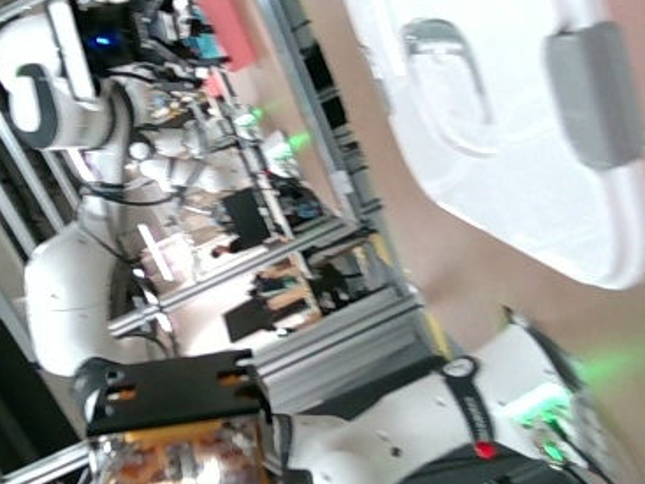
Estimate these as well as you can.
Depth comparison of the switch seen at (180,476) and pixel (484,36): the farther is pixel (484,36).
Depth comparison of pixel (429,430) and pixel (449,280): the farther is pixel (449,280).
Depth comparison of pixel (584,143) and pixel (601,463): the farther is pixel (601,463).
Depth comparison of pixel (550,124) and pixel (536,243): the farther is pixel (536,243).
